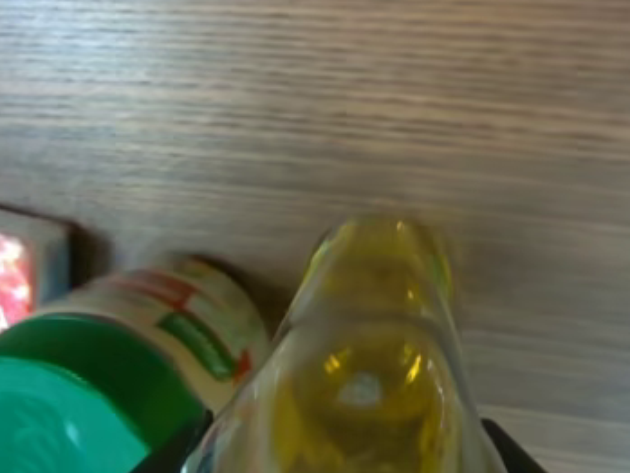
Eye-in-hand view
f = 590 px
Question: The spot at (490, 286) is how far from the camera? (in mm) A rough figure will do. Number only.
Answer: 181

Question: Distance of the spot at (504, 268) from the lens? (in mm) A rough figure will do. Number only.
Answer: 179

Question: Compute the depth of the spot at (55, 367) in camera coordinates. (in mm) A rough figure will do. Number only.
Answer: 121

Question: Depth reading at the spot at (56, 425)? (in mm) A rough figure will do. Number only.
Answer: 122

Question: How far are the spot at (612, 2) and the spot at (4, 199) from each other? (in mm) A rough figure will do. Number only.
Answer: 203

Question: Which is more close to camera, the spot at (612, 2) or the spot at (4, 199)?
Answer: spot at (612, 2)

